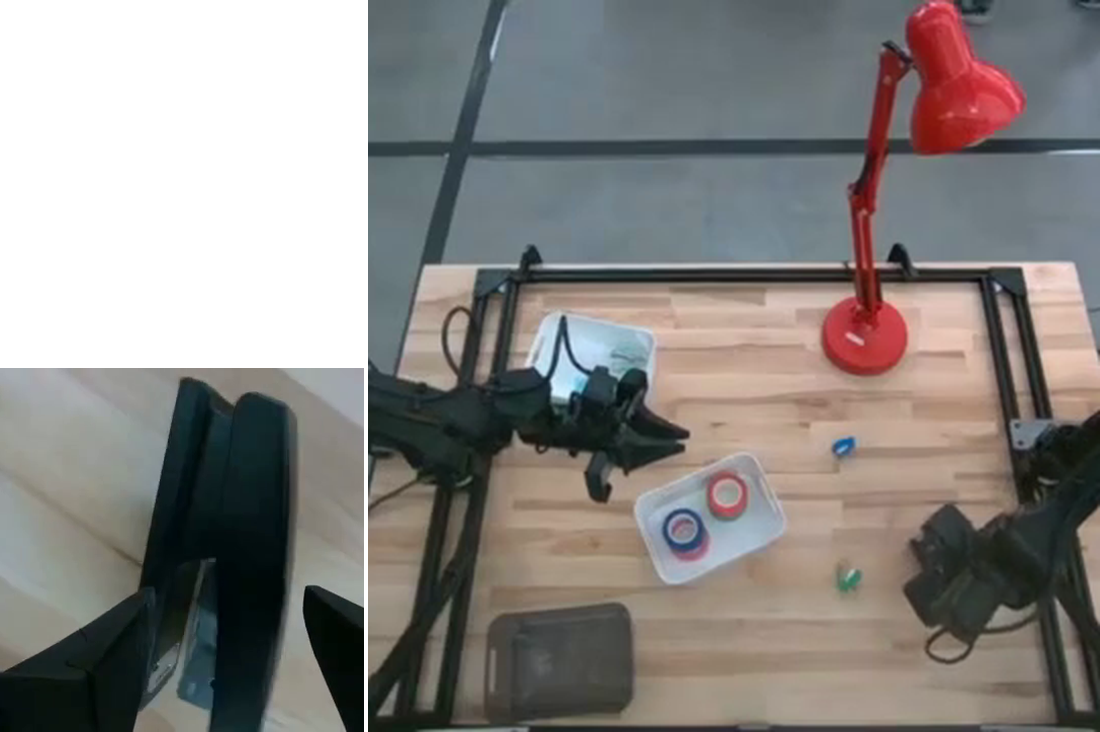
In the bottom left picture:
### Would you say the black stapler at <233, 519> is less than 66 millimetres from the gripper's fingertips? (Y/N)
Y

